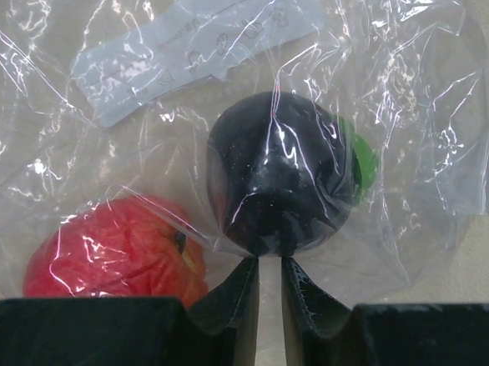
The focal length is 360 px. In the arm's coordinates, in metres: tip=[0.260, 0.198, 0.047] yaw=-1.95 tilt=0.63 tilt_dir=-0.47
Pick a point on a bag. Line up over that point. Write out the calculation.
Bag: pixel (415, 91)
Going straight down, the gripper lands at: (264, 232)
Offset right in the picture: about 0.078 m
Offset up in the picture: about 0.072 m
Picture right, in the arm's axes = (cos(yaw), sin(yaw)) = (cos(-1.95), sin(-1.95)) = (-0.370, -0.929)
Picture up, in the arm's axes = (-sin(yaw), cos(yaw)) = (0.929, -0.370)
Move = offset right * picture right + offset up * picture up = 0.078 * (-0.370, -0.929) + 0.072 * (0.929, -0.370) = (0.038, -0.099) m
New position = tip + move = (0.260, 0.198) + (0.038, -0.099) = (0.298, 0.099) m
Distance to move = sqrt(0.038^2 + (-0.099)^2) = 0.106 m
Lined up to begin with (within 0.02 m)? 0.106 >= 0.02, so no
